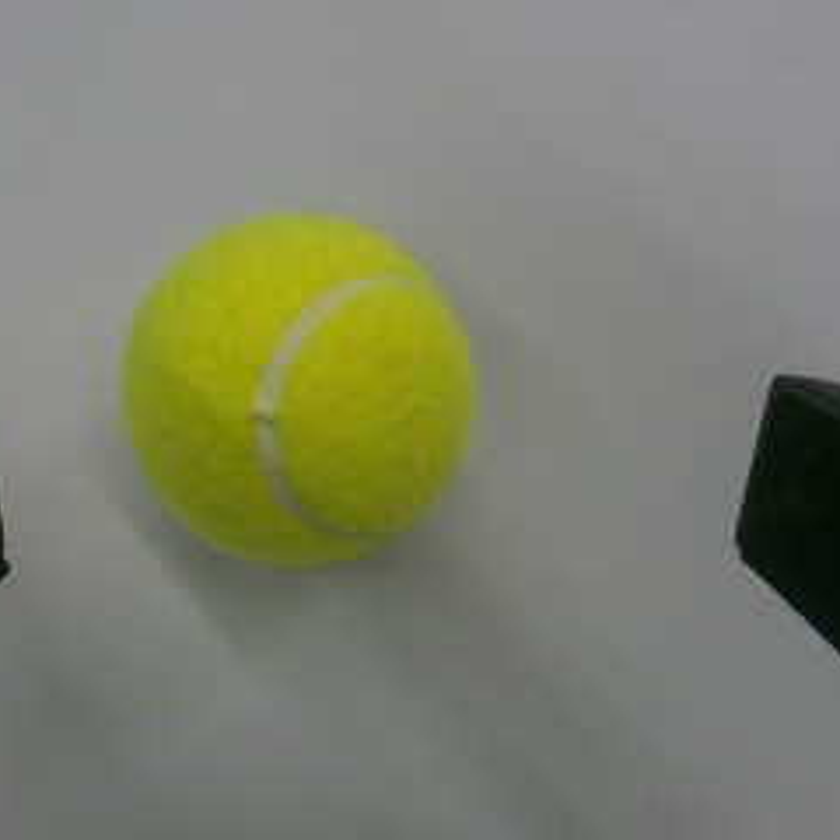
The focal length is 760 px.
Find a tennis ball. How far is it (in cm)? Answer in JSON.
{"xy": [295, 358], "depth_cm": 11.8}
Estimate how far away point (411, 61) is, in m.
0.221
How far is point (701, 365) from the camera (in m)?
0.182
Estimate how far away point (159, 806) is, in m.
0.153
